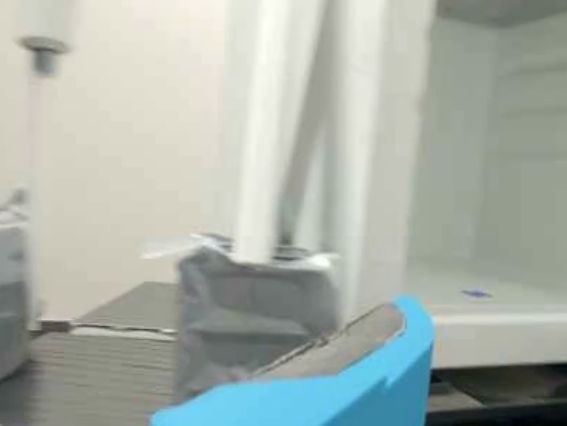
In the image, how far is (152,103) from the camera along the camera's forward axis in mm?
1128

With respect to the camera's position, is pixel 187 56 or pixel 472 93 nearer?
pixel 472 93

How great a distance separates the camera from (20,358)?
48.1 centimetres

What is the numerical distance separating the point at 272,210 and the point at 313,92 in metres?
0.125

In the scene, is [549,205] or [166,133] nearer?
[549,205]

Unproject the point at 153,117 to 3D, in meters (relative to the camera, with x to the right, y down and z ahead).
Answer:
(-0.229, -0.168, 1.129)

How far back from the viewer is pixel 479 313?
433 mm

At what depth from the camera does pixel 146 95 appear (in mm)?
1129

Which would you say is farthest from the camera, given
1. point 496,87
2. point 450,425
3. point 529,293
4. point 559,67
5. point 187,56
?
point 187,56

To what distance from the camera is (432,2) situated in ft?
1.268

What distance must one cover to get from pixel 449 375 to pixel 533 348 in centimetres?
6.5

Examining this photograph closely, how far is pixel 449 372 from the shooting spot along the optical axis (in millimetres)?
443

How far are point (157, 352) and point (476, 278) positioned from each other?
30.6cm

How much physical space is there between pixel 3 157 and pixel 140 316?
0.646 m

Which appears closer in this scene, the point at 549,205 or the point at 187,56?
the point at 549,205

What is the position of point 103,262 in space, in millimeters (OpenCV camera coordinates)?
(-332, 92, 1177)

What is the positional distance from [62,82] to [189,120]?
0.237 meters

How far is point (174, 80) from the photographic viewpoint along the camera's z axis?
112.0cm

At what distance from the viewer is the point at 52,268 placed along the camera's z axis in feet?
3.883

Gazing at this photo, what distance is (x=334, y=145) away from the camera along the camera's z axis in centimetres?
42.1

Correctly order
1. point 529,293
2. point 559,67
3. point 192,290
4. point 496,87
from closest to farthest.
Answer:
point 192,290
point 529,293
point 559,67
point 496,87

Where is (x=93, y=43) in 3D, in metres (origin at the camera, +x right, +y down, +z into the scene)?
(-0.332, -0.298, 1.139)

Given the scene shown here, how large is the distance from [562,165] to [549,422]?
285 millimetres
